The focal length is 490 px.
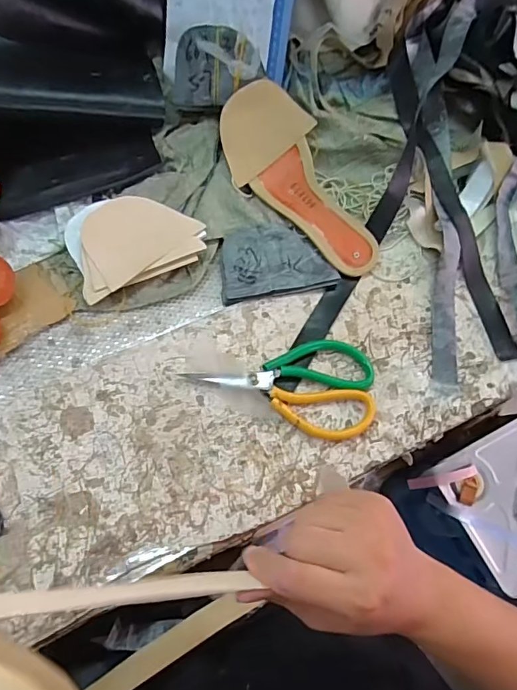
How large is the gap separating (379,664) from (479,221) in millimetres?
494

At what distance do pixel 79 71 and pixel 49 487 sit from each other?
464 millimetres

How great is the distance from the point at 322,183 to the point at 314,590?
486 millimetres

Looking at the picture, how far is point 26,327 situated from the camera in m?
0.495

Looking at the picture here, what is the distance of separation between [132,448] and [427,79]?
557 millimetres

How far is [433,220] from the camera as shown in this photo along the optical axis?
0.583 meters

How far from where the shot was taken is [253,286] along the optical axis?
53.0 centimetres

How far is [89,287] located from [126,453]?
0.181 metres

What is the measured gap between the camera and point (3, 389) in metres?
0.466

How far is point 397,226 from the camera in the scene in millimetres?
589

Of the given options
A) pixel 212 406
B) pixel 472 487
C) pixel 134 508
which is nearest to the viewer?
pixel 134 508

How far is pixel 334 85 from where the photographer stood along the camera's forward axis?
26.34 inches

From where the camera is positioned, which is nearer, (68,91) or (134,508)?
(134,508)

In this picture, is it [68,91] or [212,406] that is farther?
[68,91]

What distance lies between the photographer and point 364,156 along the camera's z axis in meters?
0.624

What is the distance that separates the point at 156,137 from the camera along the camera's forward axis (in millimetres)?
606

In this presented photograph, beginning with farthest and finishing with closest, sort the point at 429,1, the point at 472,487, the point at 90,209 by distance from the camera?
the point at 472,487
the point at 429,1
the point at 90,209

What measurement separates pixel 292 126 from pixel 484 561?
763 mm

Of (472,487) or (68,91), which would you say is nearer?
(68,91)

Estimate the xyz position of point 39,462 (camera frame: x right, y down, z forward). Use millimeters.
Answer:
(-205, 110, 439)

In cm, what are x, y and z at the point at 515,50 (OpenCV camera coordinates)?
(31.2, -35.6, 64.2)

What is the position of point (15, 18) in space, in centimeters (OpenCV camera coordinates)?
(-26.8, -35.6, 55.7)

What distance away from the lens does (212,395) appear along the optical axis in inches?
18.91
